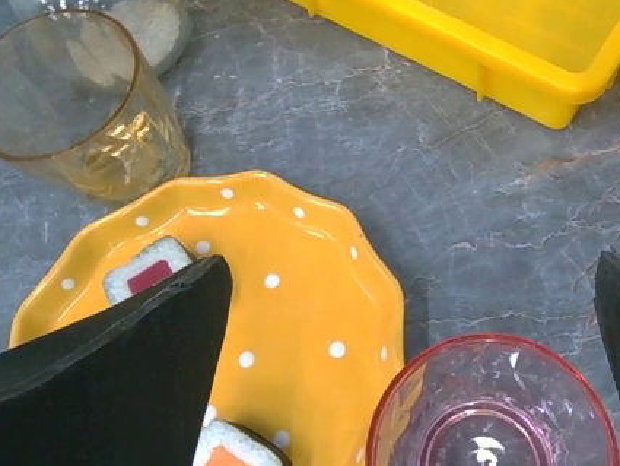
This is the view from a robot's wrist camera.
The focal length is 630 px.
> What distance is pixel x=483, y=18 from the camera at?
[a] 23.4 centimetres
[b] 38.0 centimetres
[b]
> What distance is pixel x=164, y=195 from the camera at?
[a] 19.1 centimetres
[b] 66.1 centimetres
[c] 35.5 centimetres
[c]
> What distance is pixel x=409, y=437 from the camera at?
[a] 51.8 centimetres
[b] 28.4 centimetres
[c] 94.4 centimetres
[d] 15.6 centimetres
[b]
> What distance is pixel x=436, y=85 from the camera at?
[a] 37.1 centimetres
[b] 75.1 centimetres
[a]
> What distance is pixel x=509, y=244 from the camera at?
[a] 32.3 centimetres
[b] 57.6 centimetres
[a]
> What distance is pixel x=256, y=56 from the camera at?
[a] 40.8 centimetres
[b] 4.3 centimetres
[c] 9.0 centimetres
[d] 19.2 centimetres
[a]
